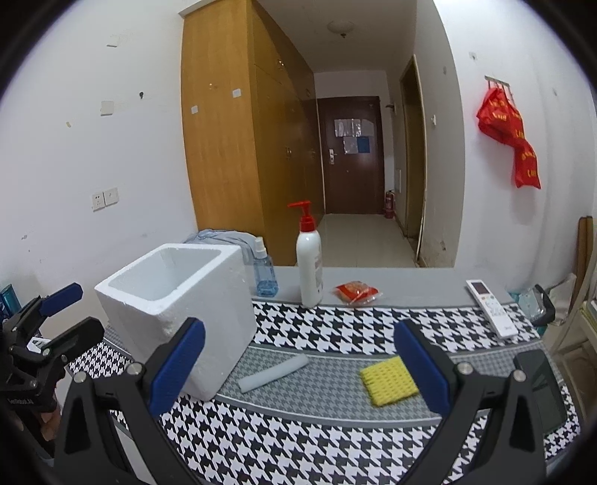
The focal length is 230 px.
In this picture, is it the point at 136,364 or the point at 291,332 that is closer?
the point at 136,364

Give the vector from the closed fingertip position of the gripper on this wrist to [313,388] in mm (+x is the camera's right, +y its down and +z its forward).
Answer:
(19, 144, 140)

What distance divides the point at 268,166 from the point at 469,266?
154.2cm

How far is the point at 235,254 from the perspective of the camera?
31.3cm

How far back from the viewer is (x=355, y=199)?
3745 millimetres

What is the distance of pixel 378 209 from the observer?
12.163ft

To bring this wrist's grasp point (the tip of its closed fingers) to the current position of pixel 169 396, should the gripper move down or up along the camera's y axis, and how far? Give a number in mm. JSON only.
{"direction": "down", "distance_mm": 18}

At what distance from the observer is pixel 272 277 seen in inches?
18.91

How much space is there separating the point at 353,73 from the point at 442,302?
4000 mm

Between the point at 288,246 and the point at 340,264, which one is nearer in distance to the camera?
the point at 288,246

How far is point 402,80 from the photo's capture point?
1864 millimetres

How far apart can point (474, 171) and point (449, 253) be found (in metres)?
0.58

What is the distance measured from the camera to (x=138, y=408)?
4.4cm

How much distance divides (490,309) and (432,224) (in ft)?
5.14

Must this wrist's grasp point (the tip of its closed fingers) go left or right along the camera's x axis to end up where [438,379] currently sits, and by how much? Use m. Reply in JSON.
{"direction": "right", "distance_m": 0.049}

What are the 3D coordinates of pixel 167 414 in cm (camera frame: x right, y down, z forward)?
(-18.1, 22.3, 21.8)

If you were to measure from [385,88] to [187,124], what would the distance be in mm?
3192

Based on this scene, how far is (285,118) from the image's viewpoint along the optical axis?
1.84 m

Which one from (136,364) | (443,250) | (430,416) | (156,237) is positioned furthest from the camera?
(443,250)

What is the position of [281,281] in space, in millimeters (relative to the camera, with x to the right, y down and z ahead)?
(-41, 66, 543)

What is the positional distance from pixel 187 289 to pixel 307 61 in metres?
3.69

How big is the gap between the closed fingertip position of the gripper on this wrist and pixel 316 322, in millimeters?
283

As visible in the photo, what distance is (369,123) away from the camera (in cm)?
315.2

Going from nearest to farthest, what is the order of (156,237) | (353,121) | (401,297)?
(401,297), (156,237), (353,121)

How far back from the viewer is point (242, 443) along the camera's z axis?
0.634 feet

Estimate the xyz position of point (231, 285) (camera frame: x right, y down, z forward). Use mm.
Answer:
(-92, 43, 304)

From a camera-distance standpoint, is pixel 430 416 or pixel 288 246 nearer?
pixel 430 416
